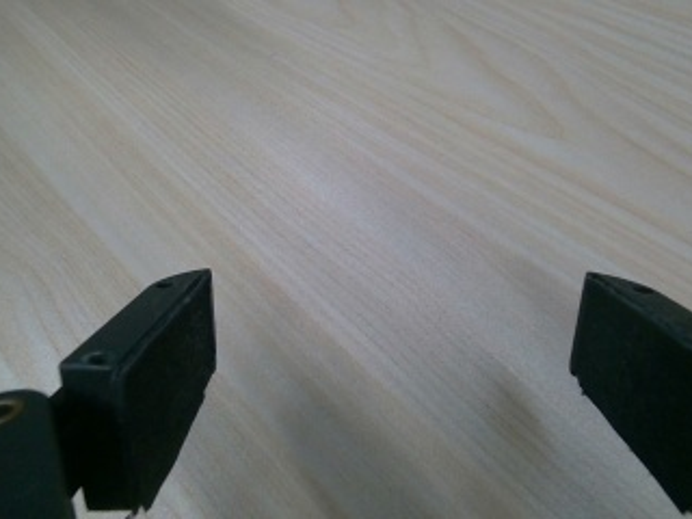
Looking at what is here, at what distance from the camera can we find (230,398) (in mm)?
122

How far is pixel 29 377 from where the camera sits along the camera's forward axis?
0.416 ft

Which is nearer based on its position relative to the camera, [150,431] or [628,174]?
[150,431]

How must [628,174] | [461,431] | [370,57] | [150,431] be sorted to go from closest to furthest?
[150,431] < [461,431] < [628,174] < [370,57]

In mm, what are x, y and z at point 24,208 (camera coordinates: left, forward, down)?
(106, 154, -17)

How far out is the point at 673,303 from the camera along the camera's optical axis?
0.076 meters

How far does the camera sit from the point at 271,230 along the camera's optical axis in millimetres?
146

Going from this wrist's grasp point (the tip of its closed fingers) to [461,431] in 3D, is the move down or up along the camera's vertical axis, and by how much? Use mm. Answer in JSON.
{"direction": "down", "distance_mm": 36}

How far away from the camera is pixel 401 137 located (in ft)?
0.528

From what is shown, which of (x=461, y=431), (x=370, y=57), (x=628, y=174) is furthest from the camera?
(x=370, y=57)

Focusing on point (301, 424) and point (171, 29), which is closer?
point (301, 424)

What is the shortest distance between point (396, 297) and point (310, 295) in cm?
2.5

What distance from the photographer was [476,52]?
17.9cm

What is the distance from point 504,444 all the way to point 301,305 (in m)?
0.063

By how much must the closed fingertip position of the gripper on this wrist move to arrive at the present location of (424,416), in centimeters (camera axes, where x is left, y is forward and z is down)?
(-1.1, 0.5, 3.3)

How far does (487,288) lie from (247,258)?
0.232 feet

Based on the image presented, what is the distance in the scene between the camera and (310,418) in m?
0.119

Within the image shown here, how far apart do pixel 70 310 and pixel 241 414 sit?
6.1 centimetres

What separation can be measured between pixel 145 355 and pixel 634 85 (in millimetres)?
183

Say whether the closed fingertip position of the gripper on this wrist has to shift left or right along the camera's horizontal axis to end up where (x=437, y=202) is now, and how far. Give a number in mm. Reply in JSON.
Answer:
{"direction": "right", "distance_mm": 20}

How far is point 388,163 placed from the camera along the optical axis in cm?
15.6

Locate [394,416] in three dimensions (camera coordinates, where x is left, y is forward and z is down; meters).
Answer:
(-0.012, 0.118, 0.039)

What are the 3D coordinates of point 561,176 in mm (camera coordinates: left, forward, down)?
(-69, 150, -27)

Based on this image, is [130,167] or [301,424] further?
[130,167]

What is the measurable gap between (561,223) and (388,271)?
0.055 meters

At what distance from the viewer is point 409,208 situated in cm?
14.7

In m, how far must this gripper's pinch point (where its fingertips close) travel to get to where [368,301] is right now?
0.022
